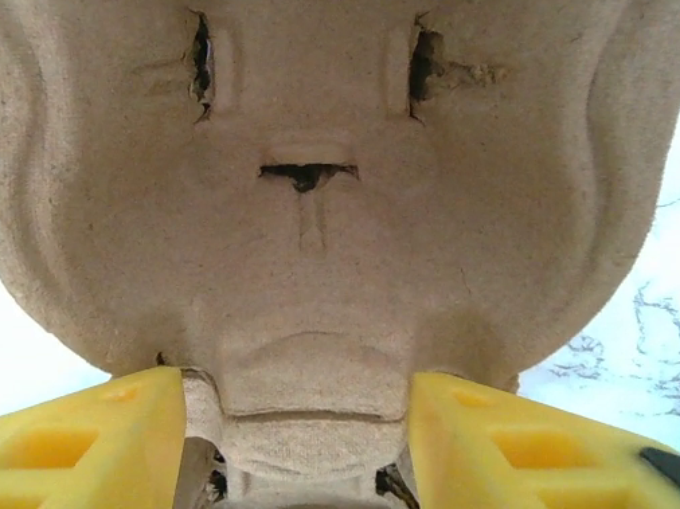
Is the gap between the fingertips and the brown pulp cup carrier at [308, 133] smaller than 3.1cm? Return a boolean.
false
